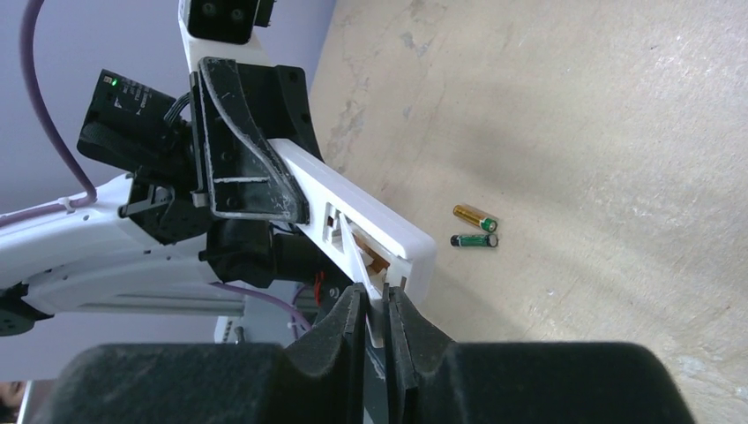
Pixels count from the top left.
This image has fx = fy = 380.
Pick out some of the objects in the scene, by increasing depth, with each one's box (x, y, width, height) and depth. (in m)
green battery: [450, 234, 48, 13], 0.303 m
gold battery: [453, 204, 44, 28], 0.306 m

